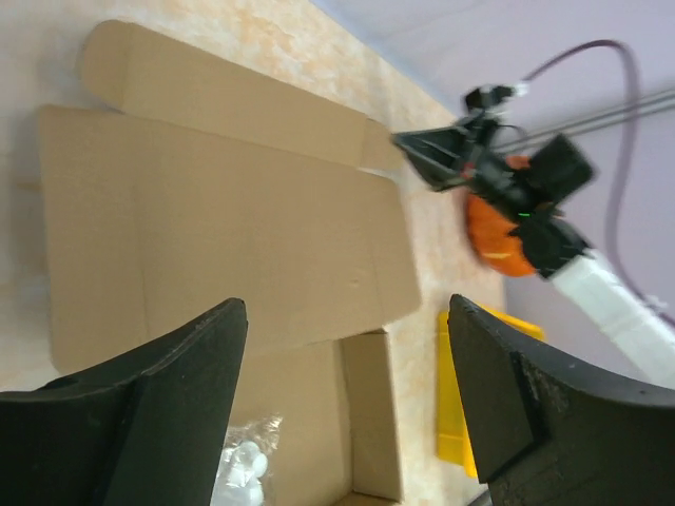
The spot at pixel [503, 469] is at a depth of 0.095 m.
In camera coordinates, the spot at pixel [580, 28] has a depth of 0.616 m.
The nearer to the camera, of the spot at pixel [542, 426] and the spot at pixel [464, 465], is the spot at pixel [542, 426].
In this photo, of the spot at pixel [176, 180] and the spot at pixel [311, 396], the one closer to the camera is the spot at pixel [176, 180].
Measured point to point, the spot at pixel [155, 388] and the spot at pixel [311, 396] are 0.377 m apart.
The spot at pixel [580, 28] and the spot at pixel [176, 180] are 0.644 m apart.
